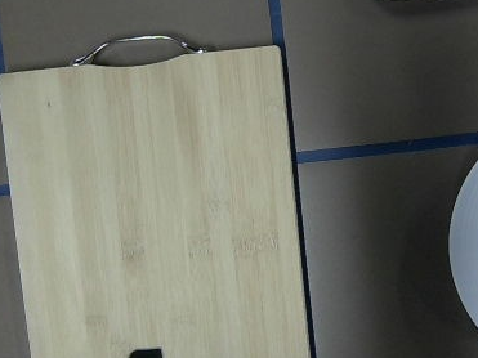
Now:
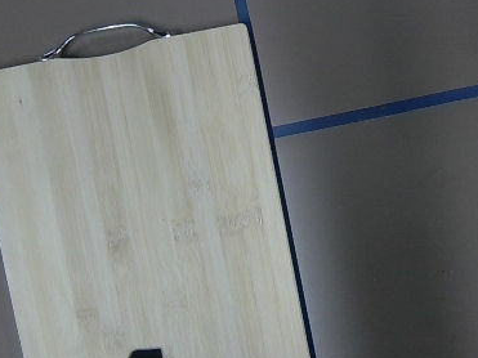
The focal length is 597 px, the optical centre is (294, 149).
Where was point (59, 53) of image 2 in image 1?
[90, 59]
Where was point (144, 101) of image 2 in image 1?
[171, 114]
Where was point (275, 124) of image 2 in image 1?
[299, 149]
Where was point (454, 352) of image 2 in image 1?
out of view
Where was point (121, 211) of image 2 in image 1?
[139, 223]
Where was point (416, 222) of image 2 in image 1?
[434, 262]
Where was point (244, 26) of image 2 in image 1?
[277, 48]
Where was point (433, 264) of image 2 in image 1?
[447, 306]
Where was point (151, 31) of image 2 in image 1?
[184, 45]
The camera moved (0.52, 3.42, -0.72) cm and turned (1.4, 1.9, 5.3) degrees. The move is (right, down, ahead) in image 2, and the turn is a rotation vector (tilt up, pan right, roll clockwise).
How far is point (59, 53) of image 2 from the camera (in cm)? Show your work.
Same point in image 1: (90, 59)
Lens distortion: small
With the camera's turn undone = (90, 59) rotated by (-1.4, -1.9, -5.3) degrees = (61, 93)
Parallax in y = 93 − 53 = 40 px
Pixels from centre = 93 − 149 = -56 px
Depth = (focal length × move down − pixels from centre × move ahead) / parallax = (597 × 3.42 − (-56) × (-0.72)) / 40 = (2041.74 − 40.32) / 40 = 2001.42 / 40 = 50.0 cm
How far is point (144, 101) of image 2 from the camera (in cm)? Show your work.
Same point in image 1: (171, 114)
Lens distortion: small
With the camera's turn undone = (171, 114) rotated by (-1.4, -1.9, -5.3) degrees = (148, 141)
Parallax in y = 141 − 101 = 40 px
Pixels from centre = 141 − 149 = -8 px
Depth = (focal length × move down − pixels from centre × move ahead) / parallax = (597 × 3.42 − (-8) × (-0.72)) / 40 = (2041.74 − 5.76) / 40 = 2035.98 / 40 = 50.9 cm
